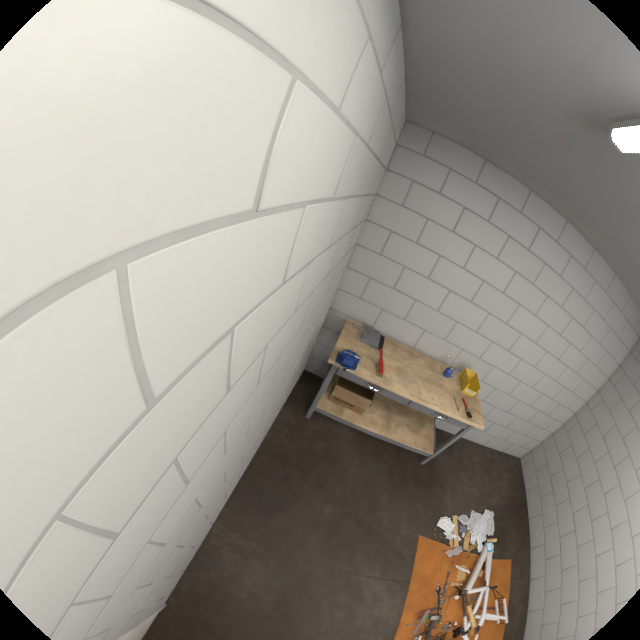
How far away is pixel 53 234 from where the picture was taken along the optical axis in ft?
0.295

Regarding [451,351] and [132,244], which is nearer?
[132,244]

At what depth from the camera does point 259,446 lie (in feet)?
6.499

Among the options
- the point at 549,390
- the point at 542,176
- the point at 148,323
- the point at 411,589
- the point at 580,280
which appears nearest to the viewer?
the point at 148,323

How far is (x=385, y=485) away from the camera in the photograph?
77.98 inches

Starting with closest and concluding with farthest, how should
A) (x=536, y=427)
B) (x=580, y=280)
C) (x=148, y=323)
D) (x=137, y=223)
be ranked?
(x=137, y=223), (x=148, y=323), (x=580, y=280), (x=536, y=427)

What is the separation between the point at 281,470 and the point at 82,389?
2.098 m

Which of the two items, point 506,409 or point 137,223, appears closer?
point 137,223

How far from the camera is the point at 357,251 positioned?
2.047m

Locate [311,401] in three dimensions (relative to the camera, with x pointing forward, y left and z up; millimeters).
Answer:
(2567, 90, -861)

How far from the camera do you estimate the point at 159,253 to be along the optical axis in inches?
8.13

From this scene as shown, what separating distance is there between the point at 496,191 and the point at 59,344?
2.264 meters

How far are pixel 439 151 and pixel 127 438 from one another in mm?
2180

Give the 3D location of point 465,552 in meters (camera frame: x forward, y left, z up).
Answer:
(1.419, -1.440, -2.300)

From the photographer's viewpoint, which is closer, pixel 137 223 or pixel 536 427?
pixel 137 223

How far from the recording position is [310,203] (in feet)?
1.823

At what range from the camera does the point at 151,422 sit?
29.4cm

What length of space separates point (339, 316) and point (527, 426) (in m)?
2.899

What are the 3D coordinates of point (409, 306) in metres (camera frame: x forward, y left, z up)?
(2.134, -0.793, 0.120)

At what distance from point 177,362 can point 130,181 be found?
0.258 meters

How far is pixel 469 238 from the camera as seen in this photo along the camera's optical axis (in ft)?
5.514

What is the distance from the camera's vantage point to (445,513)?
1.799m

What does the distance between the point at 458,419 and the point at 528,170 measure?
6.304ft
